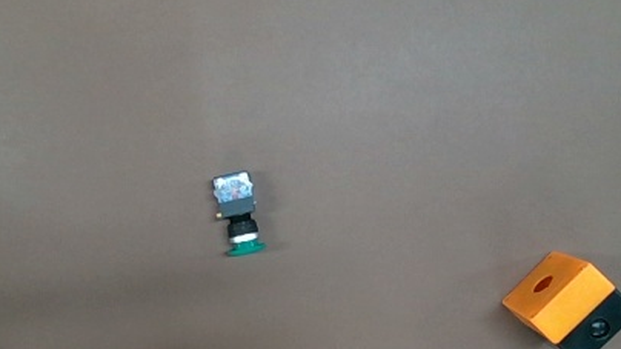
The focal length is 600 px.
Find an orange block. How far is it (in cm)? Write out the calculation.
Position in the image: (566, 286)
Edges: (527, 325), (589, 263)
Size in the image = sqrt((589 - 527)^2 + (325 - 263)^2) = 88 px
Actual size ≈ 7.4 cm
Distance from the camera = focal length * actual size / size in the image = 600 * 7.4 / 88 = 50.5 cm
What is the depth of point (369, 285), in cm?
60.0
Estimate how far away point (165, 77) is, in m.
0.572
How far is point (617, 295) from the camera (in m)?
0.515
